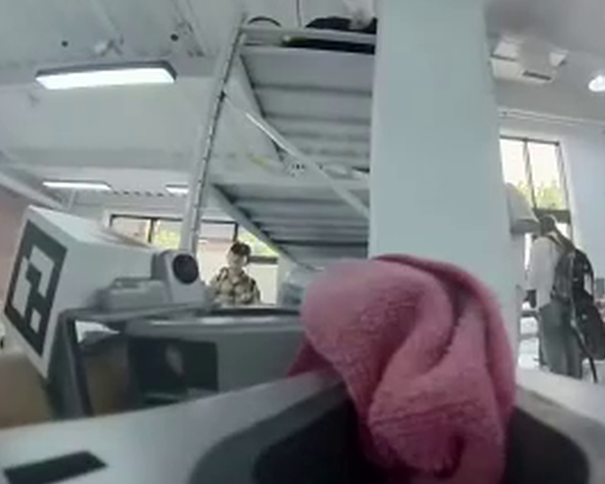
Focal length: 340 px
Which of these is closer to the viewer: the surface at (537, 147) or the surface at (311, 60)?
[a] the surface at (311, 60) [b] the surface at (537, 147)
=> [a]
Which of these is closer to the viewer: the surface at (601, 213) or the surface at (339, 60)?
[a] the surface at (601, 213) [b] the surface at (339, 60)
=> [b]
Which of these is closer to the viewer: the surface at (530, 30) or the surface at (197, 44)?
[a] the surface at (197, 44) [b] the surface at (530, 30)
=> [a]
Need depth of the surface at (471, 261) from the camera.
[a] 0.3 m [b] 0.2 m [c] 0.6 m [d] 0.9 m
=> [c]
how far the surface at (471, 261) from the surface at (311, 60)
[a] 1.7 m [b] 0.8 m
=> [b]
